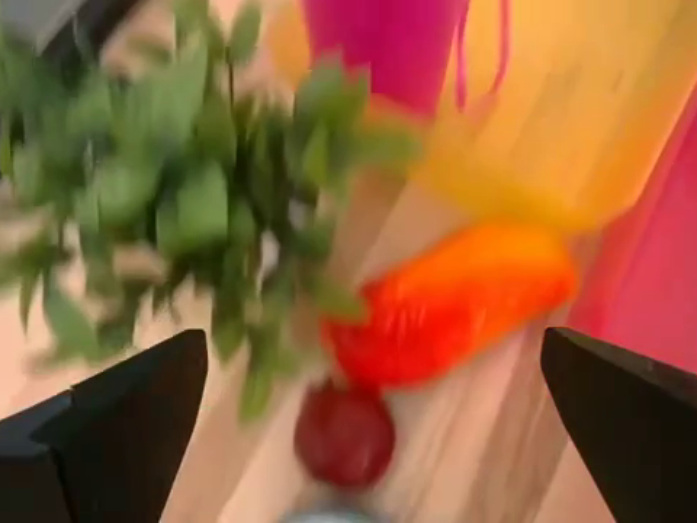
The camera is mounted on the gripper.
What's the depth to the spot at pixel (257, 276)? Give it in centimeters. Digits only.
15.6
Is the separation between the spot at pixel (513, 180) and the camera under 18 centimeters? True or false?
false
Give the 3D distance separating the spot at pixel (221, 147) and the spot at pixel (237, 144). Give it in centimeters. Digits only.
0.7
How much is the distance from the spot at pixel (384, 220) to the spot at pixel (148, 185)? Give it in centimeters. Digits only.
15.7
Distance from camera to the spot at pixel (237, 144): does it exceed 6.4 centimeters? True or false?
true
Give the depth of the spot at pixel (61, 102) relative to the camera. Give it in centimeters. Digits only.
13.6
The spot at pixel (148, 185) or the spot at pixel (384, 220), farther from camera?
spot at pixel (384, 220)
